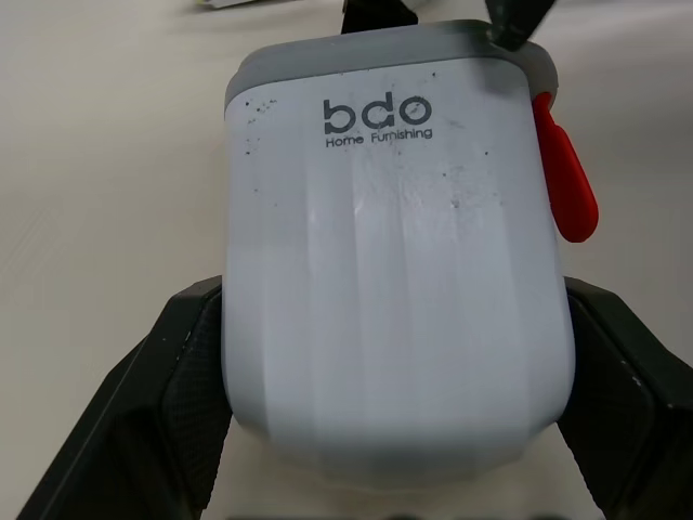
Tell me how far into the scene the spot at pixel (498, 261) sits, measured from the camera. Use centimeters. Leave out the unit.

6.9

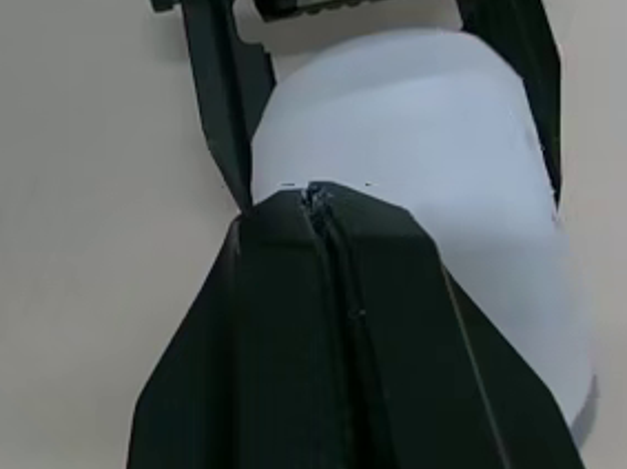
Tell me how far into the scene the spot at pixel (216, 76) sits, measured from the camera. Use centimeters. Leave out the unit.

17.6

